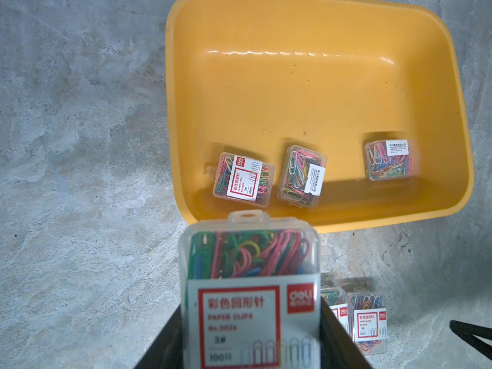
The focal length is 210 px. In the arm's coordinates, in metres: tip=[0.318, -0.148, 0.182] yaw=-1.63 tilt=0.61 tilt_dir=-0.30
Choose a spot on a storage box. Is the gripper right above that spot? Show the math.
Storage box: at (327, 29)
Spot straight below the gripper: (251, 305)
Gap right in the picture ~ 0.123 m
Gap up in the picture ~ 0.266 m
Picture right, in the arm's axes = (cos(yaw), sin(yaw)) = (cos(-1.63), sin(-1.63)) = (-0.059, -0.998)
Picture up, in the arm's axes = (-sin(yaw), cos(yaw)) = (0.998, -0.059)
Move = gap right * picture right + gap up * picture up = 0.123 * (-0.059, -0.998) + 0.266 * (0.998, -0.059) = (0.258, -0.138) m
New position = tip + move = (0.318, -0.148) + (0.258, -0.138) = (0.576, -0.286) m
Distance to move = sqrt(0.258**2 + (-0.138)**2) = 0.293 m
Lined up (within 0.02 m)? 0.293 >= 0.02, so no
